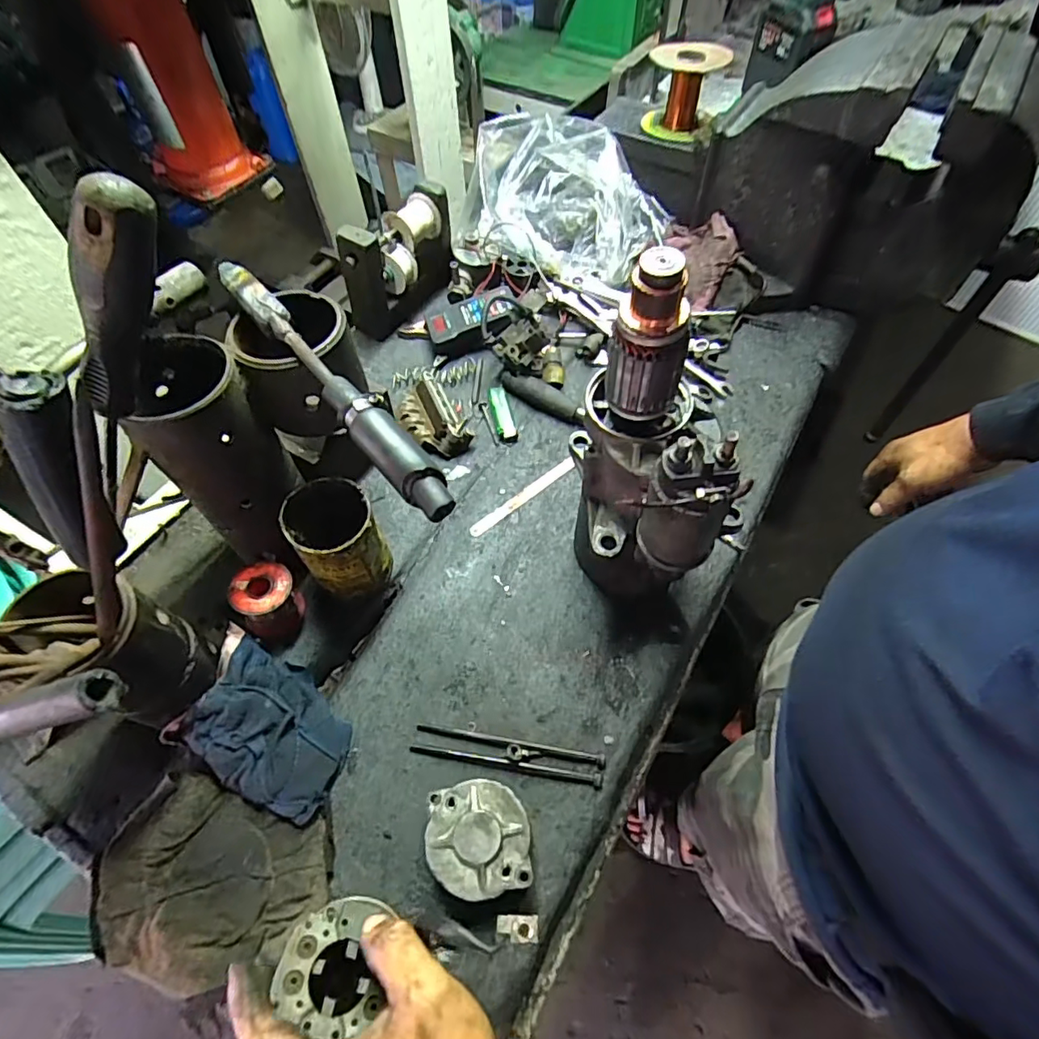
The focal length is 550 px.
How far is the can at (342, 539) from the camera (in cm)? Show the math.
Edge pixels: (310, 482), (361, 598)
True span across the view ~ 11.9 cm
Apparent span = sqrt((361 - 310)**2 + (598 - 482)**2) = 127 px
Distance = focal length * true span / apparent span = 550 * 11.9 / 127 = 51.5 cm
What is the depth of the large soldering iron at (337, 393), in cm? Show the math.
Edge pixels: (224, 262), (449, 515)
True span across the view ~ 23.4 cm
Apparent span = sqrt((449 - 224)**2 + (515 - 262)**2) = 339 px
Distance = focal length * true span / apparent span = 550 * 23.4 / 339 = 38.0 cm
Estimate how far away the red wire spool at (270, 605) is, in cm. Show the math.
Edge pixels: (267, 561), (267, 647)
True span across the view ~ 8.1 cm
Apparent span = 647 - 561 = 86 px
Distance = focal length * true span / apparent span = 550 * 8.1 / 86 = 51.8 cm
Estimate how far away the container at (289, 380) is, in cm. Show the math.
Edge pixels: (278, 293), (340, 430)
True span across the view ~ 12.1 cm
Apparent span = sqrt((340 - 278)**2 + (430 - 293)**2) = 150 px
Distance = focal length * true span / apparent span = 550 * 12.1 / 150 = 44.4 cm
